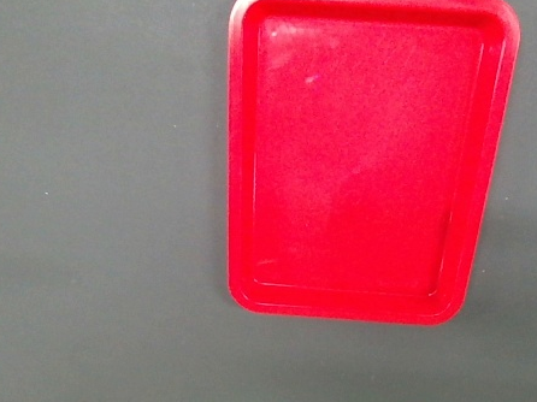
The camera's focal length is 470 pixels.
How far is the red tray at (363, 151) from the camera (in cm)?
47.2
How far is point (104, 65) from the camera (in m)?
0.468
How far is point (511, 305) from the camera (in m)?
0.545
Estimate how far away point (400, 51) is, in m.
0.447
